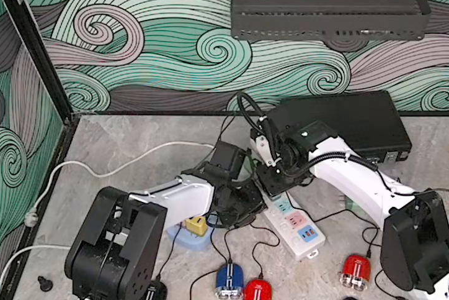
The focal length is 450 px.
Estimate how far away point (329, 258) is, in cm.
96.1
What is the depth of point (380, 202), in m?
0.644
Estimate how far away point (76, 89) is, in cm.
121.8
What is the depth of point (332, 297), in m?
0.907
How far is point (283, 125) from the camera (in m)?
0.822
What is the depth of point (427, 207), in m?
0.618
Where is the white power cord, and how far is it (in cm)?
(30, 218), 106.0 cm
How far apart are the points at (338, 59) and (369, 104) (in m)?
0.154
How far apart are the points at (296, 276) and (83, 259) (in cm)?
50.2
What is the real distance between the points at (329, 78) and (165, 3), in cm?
46.1
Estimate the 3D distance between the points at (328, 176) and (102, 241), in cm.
35.1
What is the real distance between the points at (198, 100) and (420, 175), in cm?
61.0
